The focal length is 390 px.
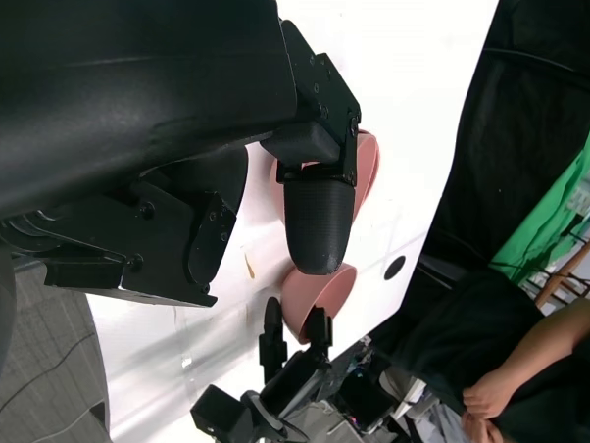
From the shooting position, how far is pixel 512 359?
0.826 m

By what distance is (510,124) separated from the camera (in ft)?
2.699

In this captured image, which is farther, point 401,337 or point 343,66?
point 401,337

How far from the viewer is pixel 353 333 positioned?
789 mm

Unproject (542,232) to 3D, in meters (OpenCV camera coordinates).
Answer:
(0.628, 0.029, 0.963)

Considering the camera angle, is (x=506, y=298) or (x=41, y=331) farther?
(x=41, y=331)

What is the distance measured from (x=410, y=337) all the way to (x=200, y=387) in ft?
2.092

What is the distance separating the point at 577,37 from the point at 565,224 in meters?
0.565

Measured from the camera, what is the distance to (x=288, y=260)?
48.7 cm

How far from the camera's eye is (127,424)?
46.1 cm

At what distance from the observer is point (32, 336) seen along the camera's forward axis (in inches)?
44.03

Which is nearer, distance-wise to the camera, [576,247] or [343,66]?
[343,66]

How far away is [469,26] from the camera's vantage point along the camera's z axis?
44.4 cm

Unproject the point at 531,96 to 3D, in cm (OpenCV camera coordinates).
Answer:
(48.0, -25.4, 76.9)

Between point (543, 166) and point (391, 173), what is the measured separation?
19.29 inches

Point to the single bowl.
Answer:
[319, 294]

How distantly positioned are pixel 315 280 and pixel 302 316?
44 millimetres

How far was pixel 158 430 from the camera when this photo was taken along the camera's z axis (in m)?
0.515
